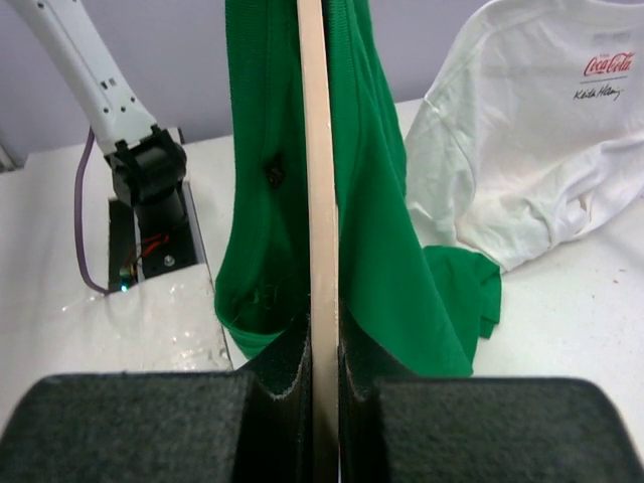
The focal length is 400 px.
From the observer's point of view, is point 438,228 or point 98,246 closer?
point 438,228

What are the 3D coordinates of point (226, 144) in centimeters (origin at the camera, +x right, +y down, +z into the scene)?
(-19.9, -20.0, 76.3)

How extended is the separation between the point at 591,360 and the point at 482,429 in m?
0.503

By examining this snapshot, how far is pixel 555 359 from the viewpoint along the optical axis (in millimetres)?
436

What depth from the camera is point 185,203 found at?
2.021 feet

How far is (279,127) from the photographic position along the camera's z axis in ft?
0.483

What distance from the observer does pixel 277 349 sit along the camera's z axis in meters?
0.097

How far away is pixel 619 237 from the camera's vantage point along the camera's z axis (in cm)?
57.3

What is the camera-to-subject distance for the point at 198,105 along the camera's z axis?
0.776 meters

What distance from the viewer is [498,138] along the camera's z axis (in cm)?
50.3

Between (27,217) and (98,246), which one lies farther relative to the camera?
(27,217)

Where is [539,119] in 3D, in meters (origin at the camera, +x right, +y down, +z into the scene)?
(0.264, -0.161, 0.492)

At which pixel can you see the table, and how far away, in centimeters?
(574,312), 48.1 centimeters

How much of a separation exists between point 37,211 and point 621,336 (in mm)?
828

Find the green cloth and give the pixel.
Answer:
(387, 210)

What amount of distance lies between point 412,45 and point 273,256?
33.22 inches

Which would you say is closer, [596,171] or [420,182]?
[420,182]

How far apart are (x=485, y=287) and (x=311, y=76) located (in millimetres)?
441

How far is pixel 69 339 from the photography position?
0.452 metres
